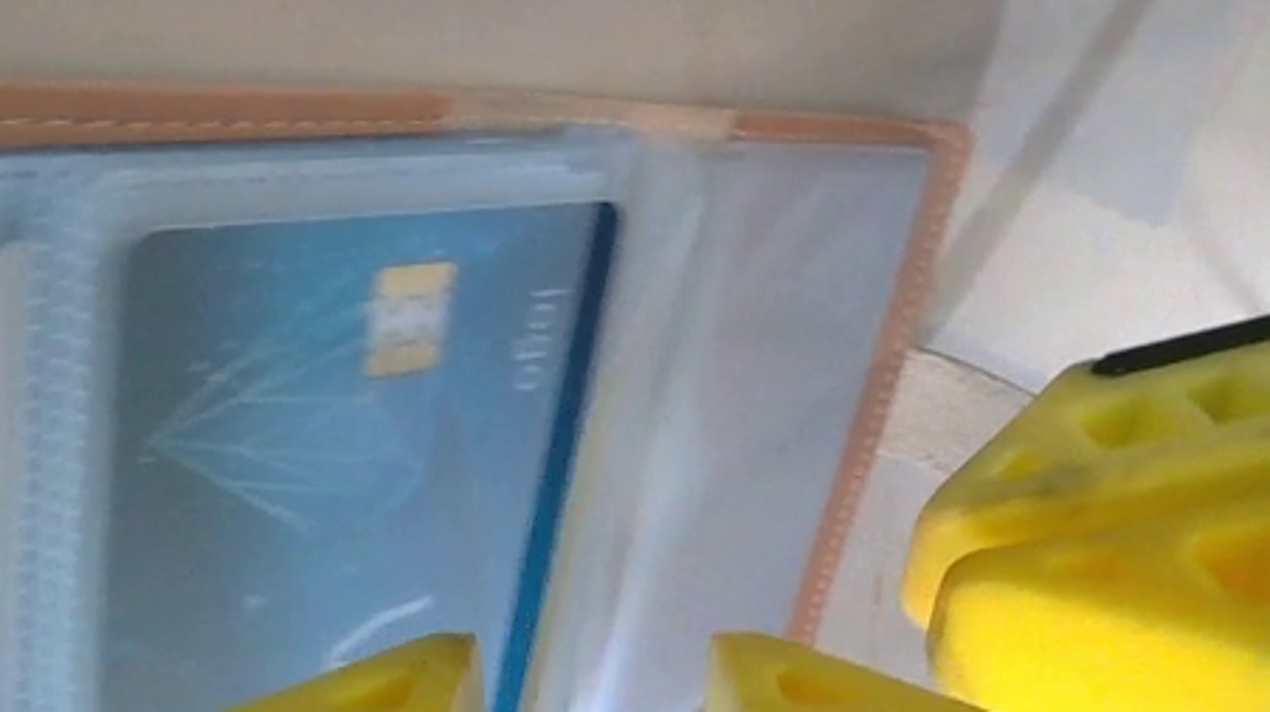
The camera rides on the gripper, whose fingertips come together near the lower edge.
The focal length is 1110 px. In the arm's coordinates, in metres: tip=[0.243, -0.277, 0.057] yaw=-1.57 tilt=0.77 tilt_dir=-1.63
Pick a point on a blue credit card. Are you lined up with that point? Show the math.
Blue credit card: at (325, 451)
Where the gripper would land if lowered straight down: (356, 496)
Offset right in the image ≈ -0.003 m
Offset up in the image ≈ 0.008 m
Image right, in the arm's axes = (cos(yaw), sin(yaw)) = (cos(-1.57), sin(-1.57)) = (0.001, -1.000)
Image up, in the arm's axes = (-sin(yaw), cos(yaw)) = (1.000, 0.001)
Move = offset right * image right + offset up * image up = -0.003 * (0.001, -1.000) + 0.008 * (1.000, 0.001) = (0.008, 0.003) m
Goal = tip + move = (0.243, -0.277) + (0.008, 0.003) = (0.251, -0.274) m
Distance to move = sqrt(0.008^2 + 0.003^2) = 0.009 m
Lined up (within 0.02 m)? 0.009 < 0.02, so yes
